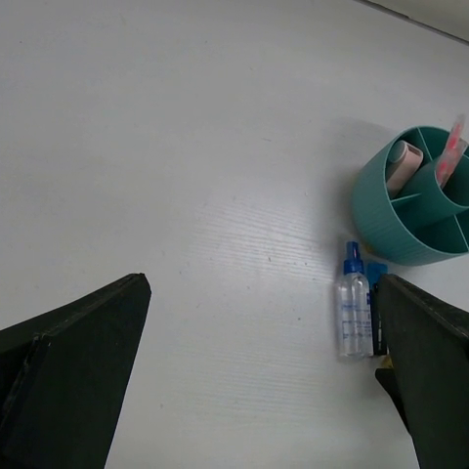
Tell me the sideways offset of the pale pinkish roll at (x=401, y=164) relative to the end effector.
0.137 m to the right
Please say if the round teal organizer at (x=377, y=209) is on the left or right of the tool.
right
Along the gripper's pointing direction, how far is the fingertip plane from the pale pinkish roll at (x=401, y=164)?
0.232 m
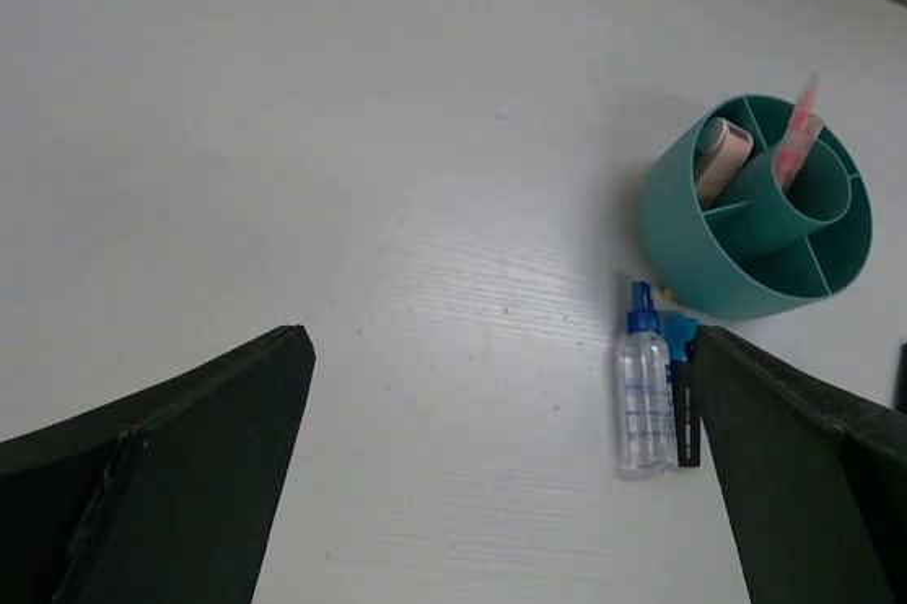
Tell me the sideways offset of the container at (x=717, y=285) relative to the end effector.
0.131 m to the right
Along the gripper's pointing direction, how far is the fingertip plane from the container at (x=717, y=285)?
0.170 m
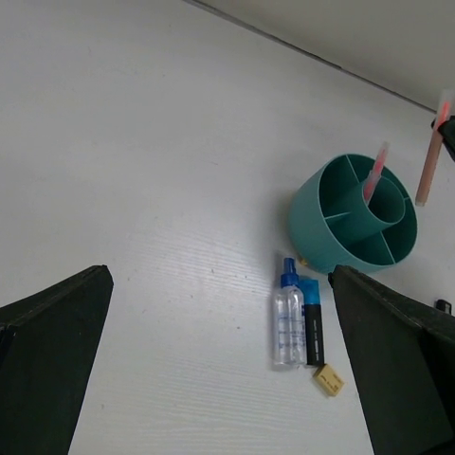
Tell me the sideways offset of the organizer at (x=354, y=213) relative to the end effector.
0.141 m to the right
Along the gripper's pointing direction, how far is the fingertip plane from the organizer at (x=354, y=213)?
0.200 m
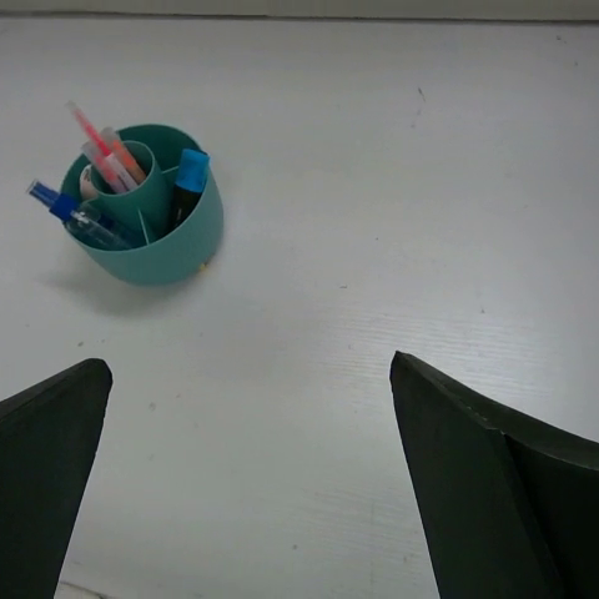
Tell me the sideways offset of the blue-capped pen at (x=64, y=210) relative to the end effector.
0.175 m to the left
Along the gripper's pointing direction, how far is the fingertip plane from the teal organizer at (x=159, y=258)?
0.243 m
